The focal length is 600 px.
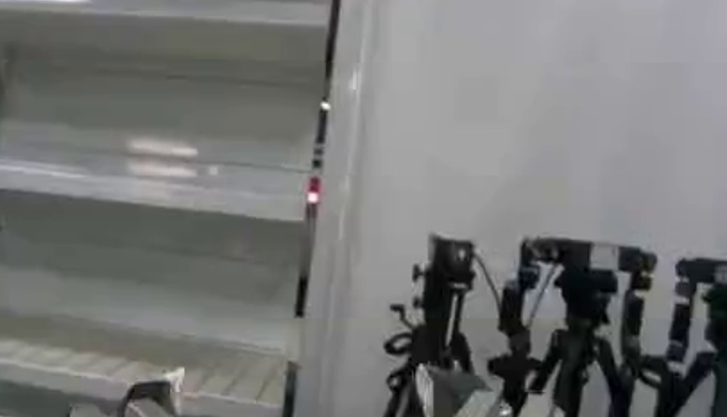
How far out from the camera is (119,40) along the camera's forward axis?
1.283m

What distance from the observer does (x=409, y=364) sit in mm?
1089

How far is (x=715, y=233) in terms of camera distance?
5.142 ft

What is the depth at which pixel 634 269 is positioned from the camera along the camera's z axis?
3.890 feet

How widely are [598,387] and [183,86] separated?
1220 mm

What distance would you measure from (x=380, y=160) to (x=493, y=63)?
1.201 feet

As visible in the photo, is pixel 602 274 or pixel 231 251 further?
pixel 231 251

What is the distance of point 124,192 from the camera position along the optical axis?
3.390 feet

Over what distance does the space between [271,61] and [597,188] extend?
2.816 ft

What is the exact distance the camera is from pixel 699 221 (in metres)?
1.565

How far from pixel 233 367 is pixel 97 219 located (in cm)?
53.2

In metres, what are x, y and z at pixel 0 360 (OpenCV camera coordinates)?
(-0.698, 0.290, 1.046)

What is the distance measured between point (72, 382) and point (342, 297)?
670mm

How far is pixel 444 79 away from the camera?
1.554 meters

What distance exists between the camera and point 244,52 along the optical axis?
4.296 ft

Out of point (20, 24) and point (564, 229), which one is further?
point (564, 229)

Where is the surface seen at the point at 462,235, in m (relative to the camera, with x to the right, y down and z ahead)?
(0.244, 0.070, 1.529)

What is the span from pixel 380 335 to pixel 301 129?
0.542 metres

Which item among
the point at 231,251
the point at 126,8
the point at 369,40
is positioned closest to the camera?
the point at 126,8

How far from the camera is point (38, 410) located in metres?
1.355

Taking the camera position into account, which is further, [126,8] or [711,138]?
[711,138]

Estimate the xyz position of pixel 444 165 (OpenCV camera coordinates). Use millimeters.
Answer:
(199, -105, 1541)

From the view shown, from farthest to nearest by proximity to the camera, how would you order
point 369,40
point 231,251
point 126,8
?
point 369,40, point 231,251, point 126,8
